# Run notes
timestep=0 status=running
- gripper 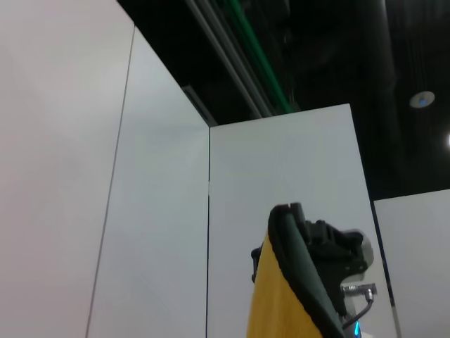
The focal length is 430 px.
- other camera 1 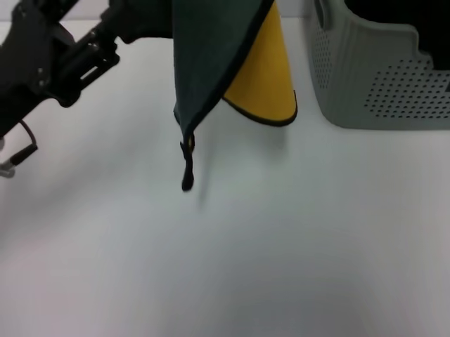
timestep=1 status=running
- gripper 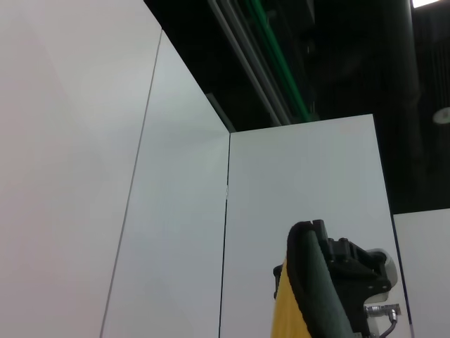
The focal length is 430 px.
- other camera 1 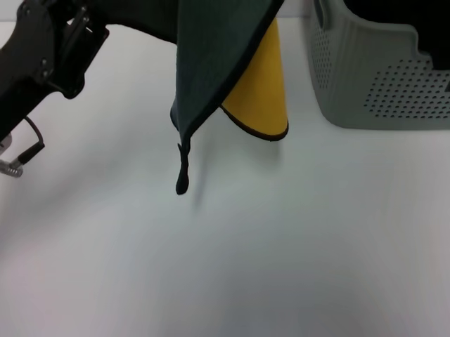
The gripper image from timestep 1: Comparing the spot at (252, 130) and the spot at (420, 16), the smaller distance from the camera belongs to the spot at (252, 130).
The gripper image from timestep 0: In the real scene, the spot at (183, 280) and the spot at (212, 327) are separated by one hundred twenty-two millimetres, point to point.
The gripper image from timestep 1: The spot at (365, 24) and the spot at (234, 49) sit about nine hundred sixteen millimetres from each other.
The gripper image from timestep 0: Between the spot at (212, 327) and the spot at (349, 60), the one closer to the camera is the spot at (212, 327).
